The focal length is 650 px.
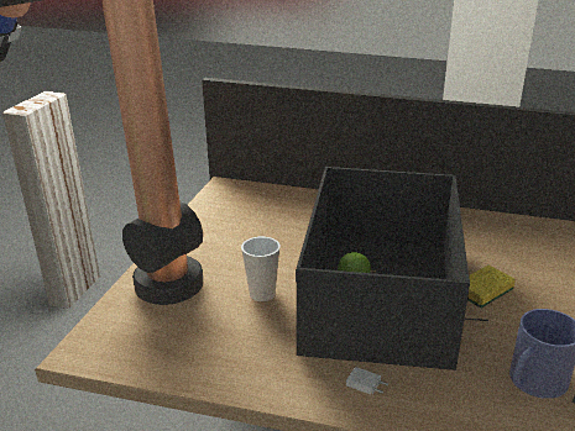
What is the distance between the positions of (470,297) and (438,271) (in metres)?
0.11

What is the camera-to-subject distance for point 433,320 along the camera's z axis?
97.6cm

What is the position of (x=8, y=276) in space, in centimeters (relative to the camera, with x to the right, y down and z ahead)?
(-106.8, 23.4, 254.1)

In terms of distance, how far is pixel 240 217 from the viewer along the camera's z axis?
1470 mm

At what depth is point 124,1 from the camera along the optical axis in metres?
0.96

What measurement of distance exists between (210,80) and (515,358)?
0.94 metres

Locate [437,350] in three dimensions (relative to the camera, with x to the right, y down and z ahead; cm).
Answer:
(23.6, 21.3, 100.2)

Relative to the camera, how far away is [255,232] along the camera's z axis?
55.52 inches

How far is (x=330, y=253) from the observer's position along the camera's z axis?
1325 millimetres

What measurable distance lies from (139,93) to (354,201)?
1.638ft

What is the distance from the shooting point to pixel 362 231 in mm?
1352

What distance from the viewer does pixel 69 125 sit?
2.22 metres

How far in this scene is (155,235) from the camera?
3.674 feet

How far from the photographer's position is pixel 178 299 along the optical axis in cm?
118.1

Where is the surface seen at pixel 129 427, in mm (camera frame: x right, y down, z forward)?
(-449, 604, 1848)

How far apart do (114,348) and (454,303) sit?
21.95 inches
